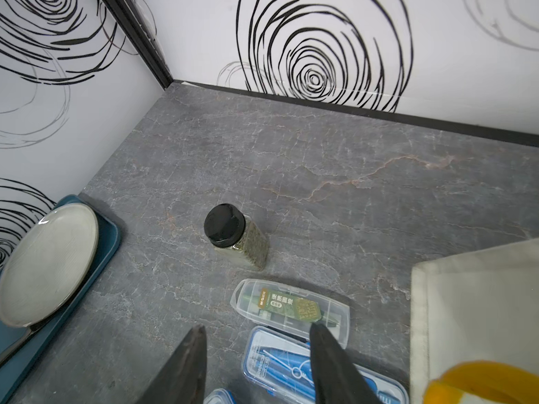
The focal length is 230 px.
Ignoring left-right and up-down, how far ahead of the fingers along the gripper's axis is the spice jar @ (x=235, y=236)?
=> 13.1 centimeters
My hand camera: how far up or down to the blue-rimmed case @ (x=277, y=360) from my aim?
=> Down 16.3 centimeters
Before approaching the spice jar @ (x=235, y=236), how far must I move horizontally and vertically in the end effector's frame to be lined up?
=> Left 2.4 centimeters, then down 4.3 centimeters
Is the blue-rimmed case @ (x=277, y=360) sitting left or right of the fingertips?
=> Right
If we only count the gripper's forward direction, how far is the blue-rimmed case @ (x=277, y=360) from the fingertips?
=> 8.9 centimeters
